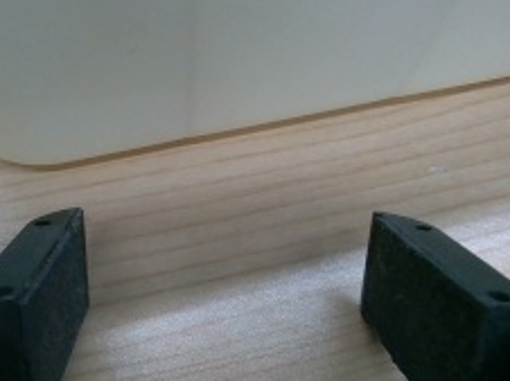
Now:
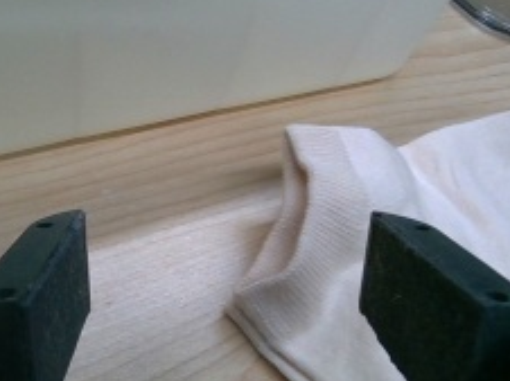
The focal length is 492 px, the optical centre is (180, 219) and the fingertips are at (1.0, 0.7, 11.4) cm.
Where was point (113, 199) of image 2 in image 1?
[446, 180]
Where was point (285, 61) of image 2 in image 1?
out of view
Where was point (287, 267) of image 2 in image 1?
out of view
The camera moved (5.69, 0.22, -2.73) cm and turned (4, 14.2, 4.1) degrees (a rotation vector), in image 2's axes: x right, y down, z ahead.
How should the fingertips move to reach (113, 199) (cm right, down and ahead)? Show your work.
Same point in image 1: (446, 180)
Lens distortion: small
Corrected for the turn = (446, 180) rotated by (-4, -14.2, -4.1) degrees = (302, 204)
Shift in x = 302 − 113 = 189 px
Pixels from centre = 302 − 180 = 122 px
Depth = (focal length × move right − pixels from centre × move ahead) / shift = (492 × 5.69 − 122 × (-2.73)) / 189 = (2799.48 − (-333.06)) / 189 = 3132.54 / 189 = 16.6 cm
Right of the camera = (x − centre x) × depth / focal length = (113 − 180) × 16.6 / 492 = -2.3 cm
Down from the camera = (y − centre y) × depth / focal length = (199 − 219) × 16.6 / 492 = -0.7 cm
From the fingertips = (right, down, depth) − fingertips = (-2.3, -0.7, 16.6) − (1.0, 0.7, 11.4) = (-3.3, -1.4, 5.2) cm
Would the fingertips close on that exact spot? no
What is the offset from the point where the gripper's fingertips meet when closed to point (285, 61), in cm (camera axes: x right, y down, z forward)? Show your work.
Same point in image 1: out of view, so can't triangulate
Estimated depth ≈ 18.2 cm
Right of the camera = (x − centre x) × depth / focal length = (285 − 180) × 18.2 / 492 = 3.9 cm
Down from the camera = (y − centre y) × depth / focal length = (61 − 219) × 18.2 / 492 = -5.8 cm
From the fingertips = (right, down, depth) − fingertips = (3.9, -5.8, 18.2) − (1.0, 0.7, 11.4) = (2.9, -6.5, 6.8) cm
Would the fingertips close on that exact spot? no
